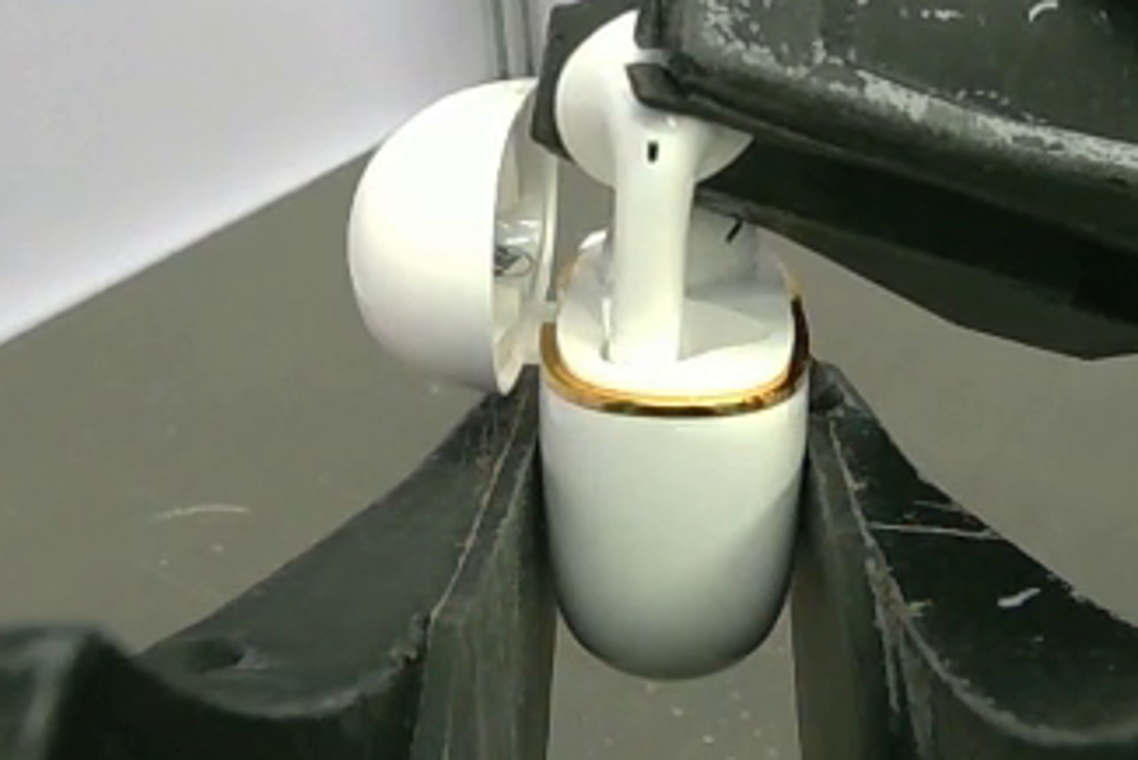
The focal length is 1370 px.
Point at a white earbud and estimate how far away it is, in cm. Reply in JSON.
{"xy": [674, 358], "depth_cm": 10.8}
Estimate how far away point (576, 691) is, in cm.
46.9
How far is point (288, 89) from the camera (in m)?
0.871
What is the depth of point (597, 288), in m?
0.117
